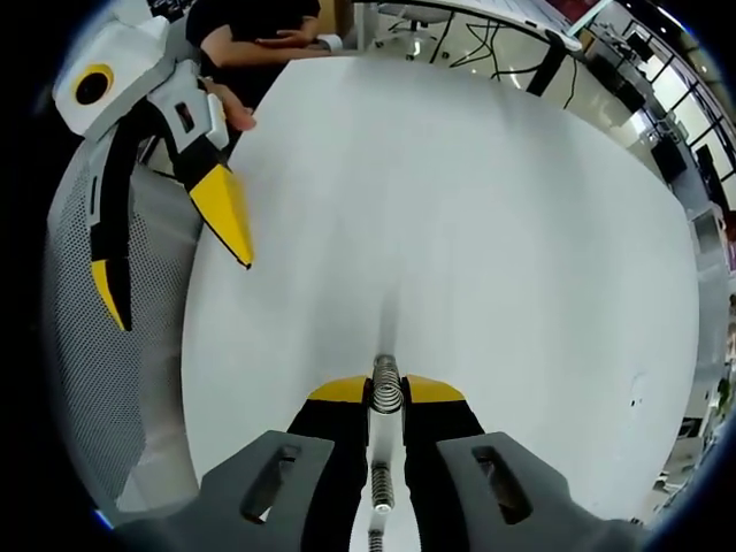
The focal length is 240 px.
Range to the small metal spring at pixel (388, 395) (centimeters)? about 10.1 centimeters
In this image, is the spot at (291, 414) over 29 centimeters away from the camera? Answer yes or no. no
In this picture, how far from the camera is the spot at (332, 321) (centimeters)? about 18.6 centimeters
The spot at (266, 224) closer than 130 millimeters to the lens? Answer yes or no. no
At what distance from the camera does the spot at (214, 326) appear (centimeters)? about 18.1 centimeters
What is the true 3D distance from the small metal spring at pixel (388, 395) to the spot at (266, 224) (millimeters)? about 177 millimeters
